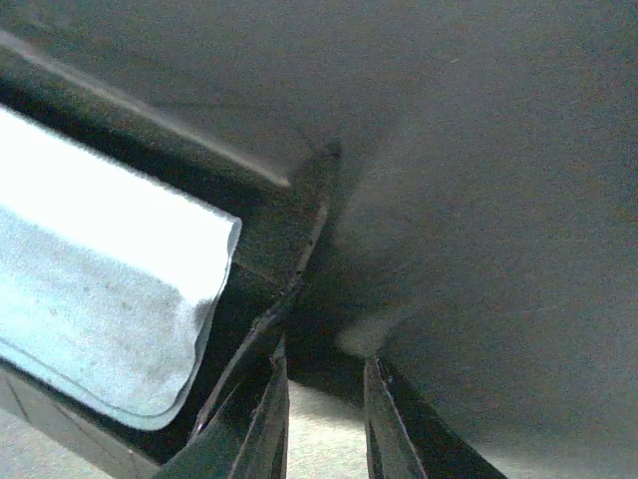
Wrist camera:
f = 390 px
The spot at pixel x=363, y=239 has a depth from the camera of 93 millimetres.
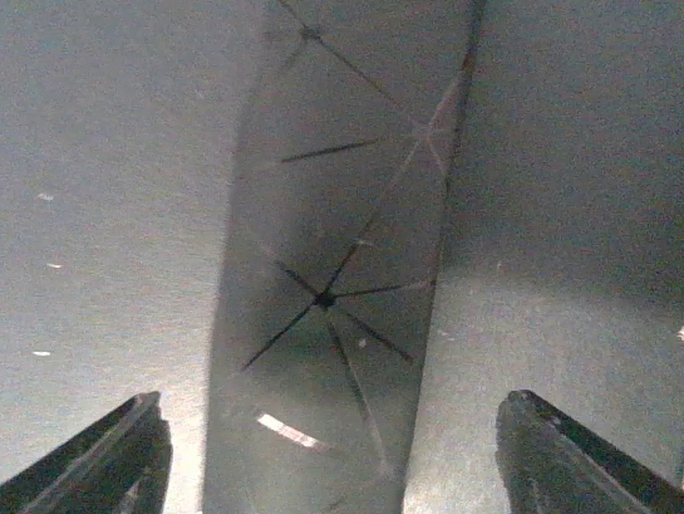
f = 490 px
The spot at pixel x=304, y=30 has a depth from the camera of 102 millimetres.
